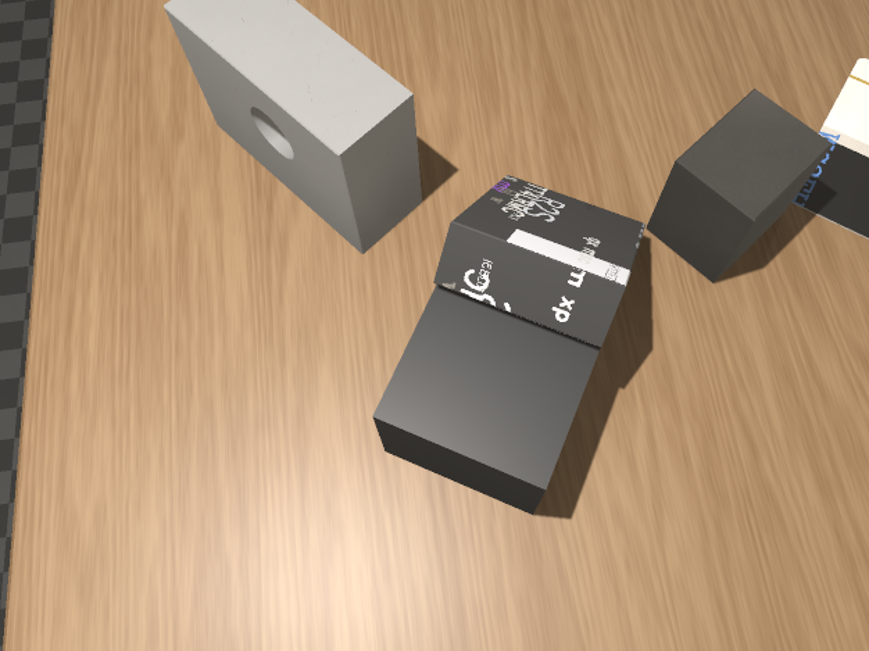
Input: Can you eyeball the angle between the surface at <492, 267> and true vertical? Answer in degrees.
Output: 43°
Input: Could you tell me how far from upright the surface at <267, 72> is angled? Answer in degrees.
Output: 90°
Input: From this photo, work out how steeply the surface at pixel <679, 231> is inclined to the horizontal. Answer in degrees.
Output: 90°
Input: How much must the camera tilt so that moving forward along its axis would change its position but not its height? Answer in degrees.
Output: 67°
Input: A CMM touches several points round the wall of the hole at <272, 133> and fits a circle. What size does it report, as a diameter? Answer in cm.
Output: 2.3 cm
